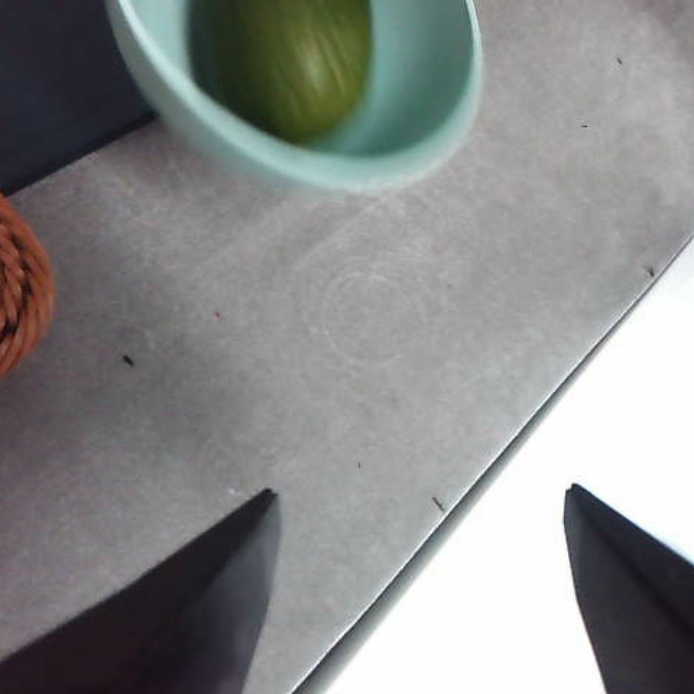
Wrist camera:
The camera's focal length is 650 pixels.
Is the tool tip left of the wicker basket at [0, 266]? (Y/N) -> N.
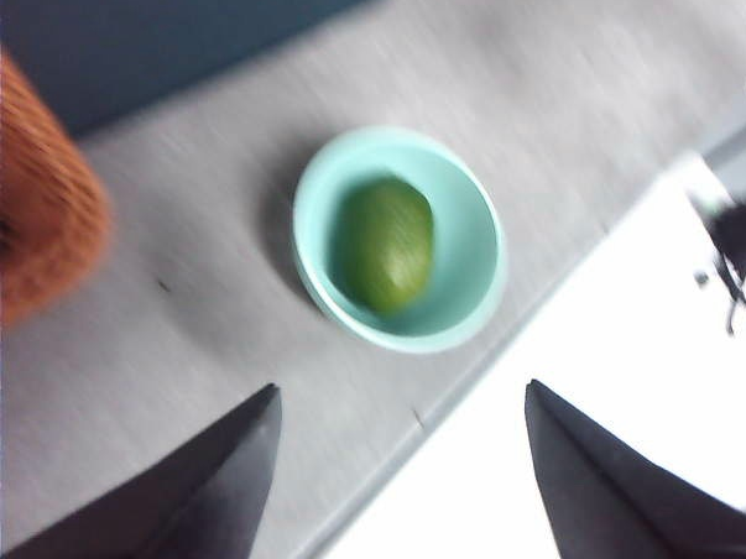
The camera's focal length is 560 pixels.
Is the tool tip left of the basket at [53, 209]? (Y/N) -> N.
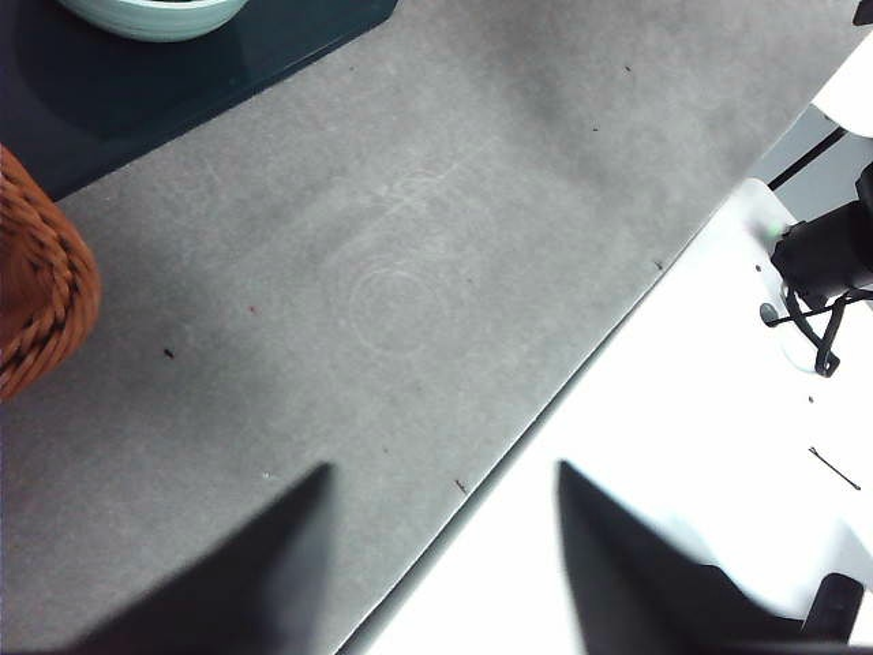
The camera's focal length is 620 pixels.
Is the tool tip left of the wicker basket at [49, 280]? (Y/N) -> N.
